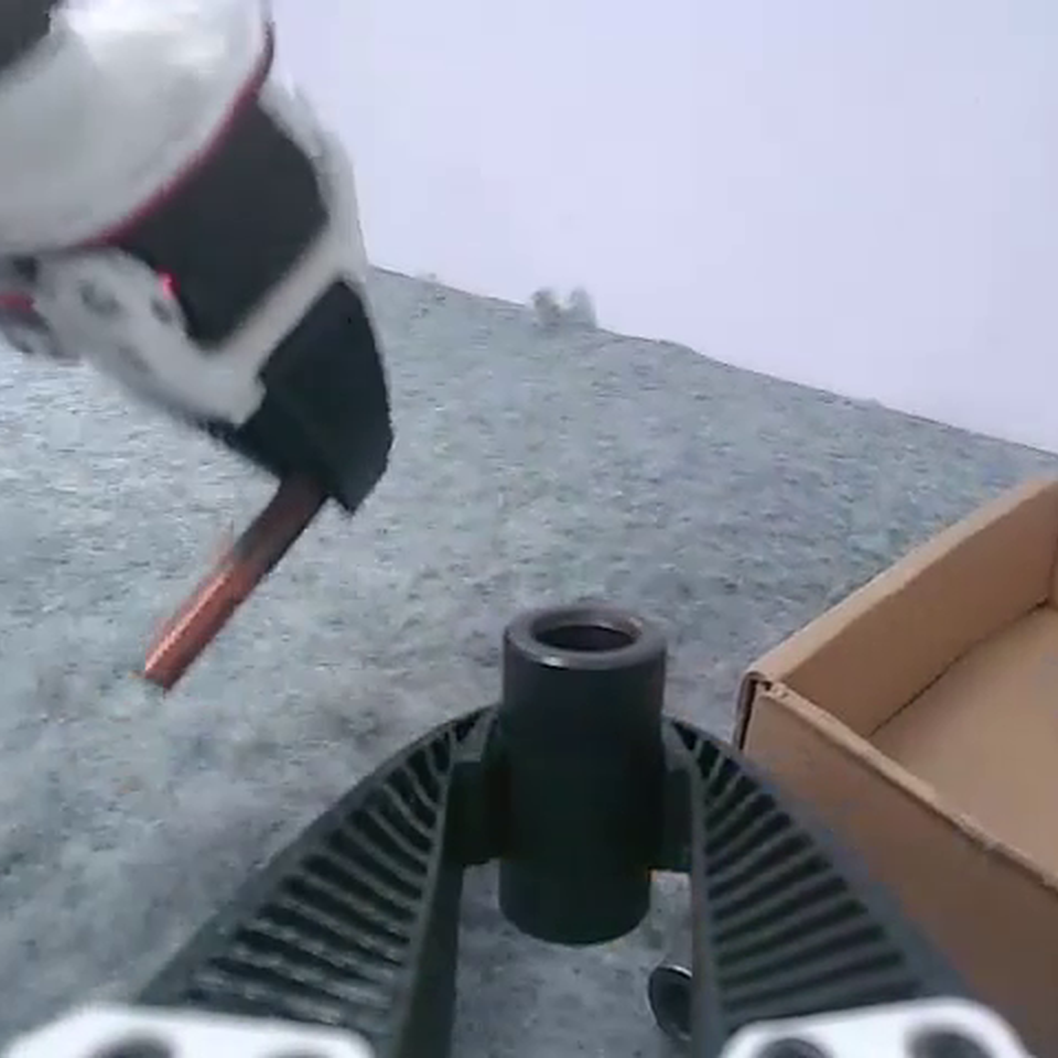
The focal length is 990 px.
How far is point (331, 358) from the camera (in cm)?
16.8
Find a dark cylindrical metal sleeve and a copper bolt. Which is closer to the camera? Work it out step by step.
Dark cylindrical metal sleeve: pixel (585, 666), depth ~ 10.5 cm
Copper bolt: pixel (296, 505), depth ~ 19.0 cm
Comparison: 10.5 < 19.0
Closer to the camera: dark cylindrical metal sleeve
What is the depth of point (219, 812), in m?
0.198
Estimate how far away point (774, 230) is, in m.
0.444
